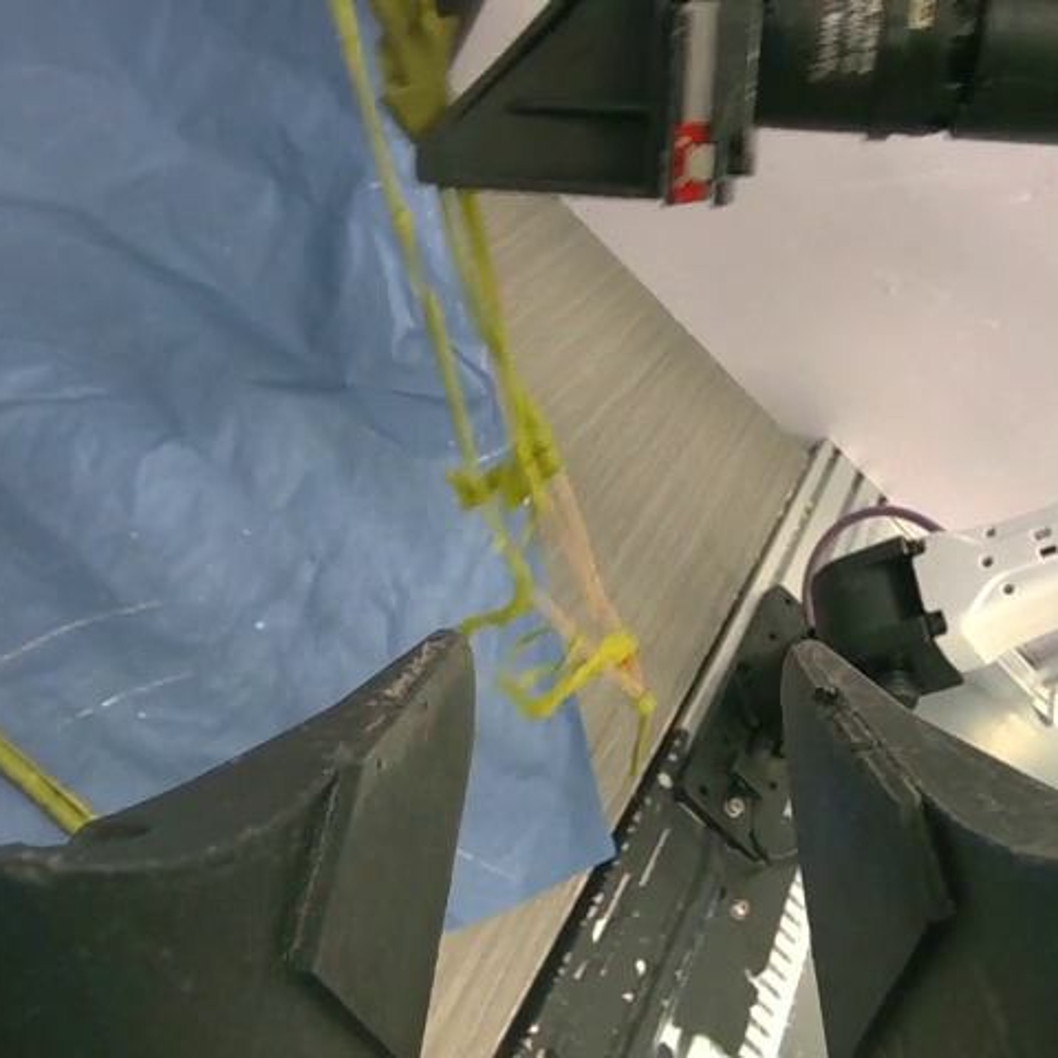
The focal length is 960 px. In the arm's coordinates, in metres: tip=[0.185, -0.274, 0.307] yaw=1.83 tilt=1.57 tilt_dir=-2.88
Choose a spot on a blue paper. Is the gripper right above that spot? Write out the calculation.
Blue paper: pixel (51, 243)
Spot straight below the gripper: (150, 1020)
Error right in the picture ≈ -0.152 m
Error up in the picture ≈ 0.316 m
Picture right, in the arm's axes = (cos(yaw), sin(yaw)) = (cos(1.83), sin(1.83)) = (-0.256, 0.967)
Picture up, in the arm's axes = (-sin(yaw), cos(yaw)) = (-0.967, -0.256)
Move = error right · picture right + error up · picture up = -0.152 · (-0.256, 0.967) + 0.316 · (-0.967, -0.256) = (-0.267, -0.228) m
New position = tip + move = (0.185, -0.274) + (-0.267, -0.228) = (-0.082, -0.502) m
Distance to move = √((-0.267)² + (-0.228)²) = 0.351 m
Lined up (within 0.02 m)? 0.351 ≥ 0.02, so no
